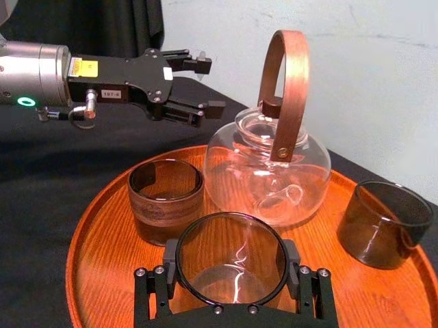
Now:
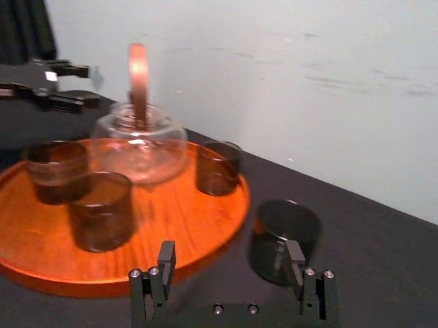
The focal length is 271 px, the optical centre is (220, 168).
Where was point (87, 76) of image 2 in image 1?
[208, 72]
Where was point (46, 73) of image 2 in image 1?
[163, 70]
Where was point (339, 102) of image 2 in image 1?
out of view
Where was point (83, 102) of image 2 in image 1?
[203, 112]
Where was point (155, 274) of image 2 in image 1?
on the gripper
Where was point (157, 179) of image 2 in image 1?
[286, 225]
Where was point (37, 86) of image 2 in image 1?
[153, 88]
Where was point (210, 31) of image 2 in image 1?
[372, 10]
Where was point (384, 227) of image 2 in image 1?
out of view
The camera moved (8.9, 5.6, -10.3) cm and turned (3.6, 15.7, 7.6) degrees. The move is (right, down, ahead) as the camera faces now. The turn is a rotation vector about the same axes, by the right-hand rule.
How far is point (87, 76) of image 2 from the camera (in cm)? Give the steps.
Same point in image 1: (208, 72)
Lens distortion: small
Corrected for the turn = (208, 72) rotated by (-3.6, -15.7, -7.6) degrees = (120, 93)
Disparity in x = 120 - 87 = 33 px
Pixels from centre = 120 - 220 = -100 px
Depth = (focal length × move right - pixels from centre × move ahead) / disparity = (271 × 8.9 - (-100) × (-10.3)) / 33 = (2411.9 - 1030) / 33 = 1381.9 / 33 = 41.9 cm
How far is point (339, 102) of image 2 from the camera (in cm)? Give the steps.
Same point in image 1: out of view, so can't triangulate
Depth by eye ≈ 41.0 cm
